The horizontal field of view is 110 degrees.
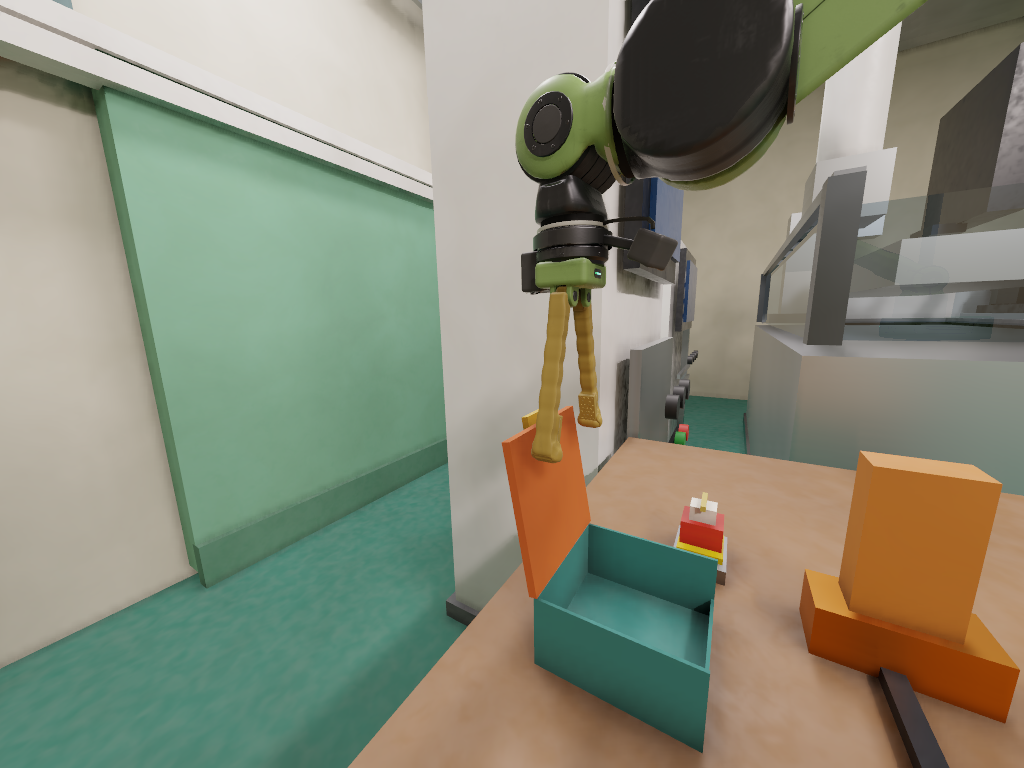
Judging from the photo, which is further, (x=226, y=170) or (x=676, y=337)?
(x=676, y=337)

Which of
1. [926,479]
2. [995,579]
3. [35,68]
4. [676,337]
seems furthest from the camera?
[676,337]

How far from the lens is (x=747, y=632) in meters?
0.366

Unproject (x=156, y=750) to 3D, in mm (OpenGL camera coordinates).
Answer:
(-883, -910, -897)

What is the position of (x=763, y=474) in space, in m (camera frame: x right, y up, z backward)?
(0.502, -0.181, -0.721)

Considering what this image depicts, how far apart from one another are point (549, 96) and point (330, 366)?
72.68 inches

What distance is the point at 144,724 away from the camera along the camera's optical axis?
95.6 cm

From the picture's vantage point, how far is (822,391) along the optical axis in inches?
38.14

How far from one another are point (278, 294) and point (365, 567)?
1.255 meters

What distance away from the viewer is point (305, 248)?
5.557 ft

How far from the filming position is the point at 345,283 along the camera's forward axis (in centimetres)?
188.0

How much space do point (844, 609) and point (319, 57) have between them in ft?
8.740

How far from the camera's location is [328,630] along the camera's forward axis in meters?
1.234

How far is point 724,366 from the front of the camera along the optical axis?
4394 mm

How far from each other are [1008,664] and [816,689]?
5.21 inches

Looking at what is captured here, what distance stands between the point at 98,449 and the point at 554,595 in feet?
5.708

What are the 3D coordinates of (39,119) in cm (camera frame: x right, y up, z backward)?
(-144.6, 80.9, -110.5)

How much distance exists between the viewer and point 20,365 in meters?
1.110

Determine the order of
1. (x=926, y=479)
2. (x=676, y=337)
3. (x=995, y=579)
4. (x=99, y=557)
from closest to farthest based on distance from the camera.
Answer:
(x=926, y=479), (x=995, y=579), (x=99, y=557), (x=676, y=337)

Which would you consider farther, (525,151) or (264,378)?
(264,378)

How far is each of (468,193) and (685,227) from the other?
4276 mm

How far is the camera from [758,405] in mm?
2185

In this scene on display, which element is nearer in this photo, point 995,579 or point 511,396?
point 995,579
